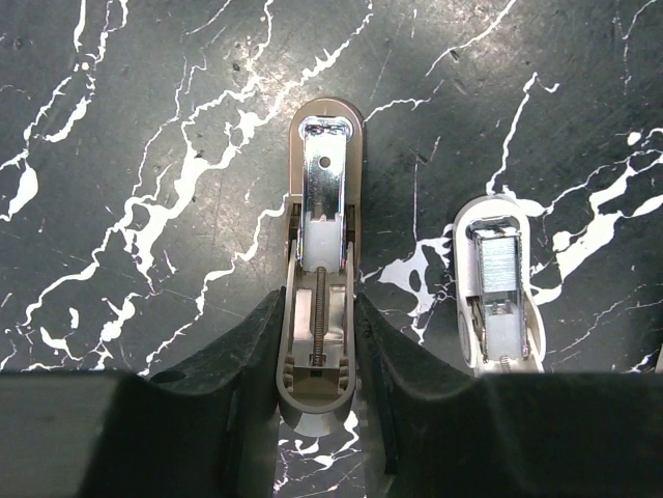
Q1. The stapler at pixel (329, 208) is how far from the camera? [mm] Answer in JSON.
A1. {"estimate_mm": 146}

Q2. is point (424, 157) nearer to camera compared to point (323, 379)
Answer in JSON.
A2. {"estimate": false}

Q3. By how much does the camera's distance to point (445, 312) exceed its distance to point (468, 455)? [mm] Answer in JSON.
A3. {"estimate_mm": 139}

Q4. Work out how far point (223, 136) is from the camera's viewpoint. [mm] Answer in JSON.
A4. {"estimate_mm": 162}

Q5. Estimate the distance between the camera and point (568, 58). [mm] Answer in JSON.
A5. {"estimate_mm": 139}

Q6. Work out how far point (525, 30) is from the camera's viewpoint. [mm] Answer in JSON.
A6. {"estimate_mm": 138}

Q7. Using depth, how far is point (223, 136) from the stapler at pixel (329, 208)? [mm] Answer in JSON.
A7. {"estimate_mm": 54}

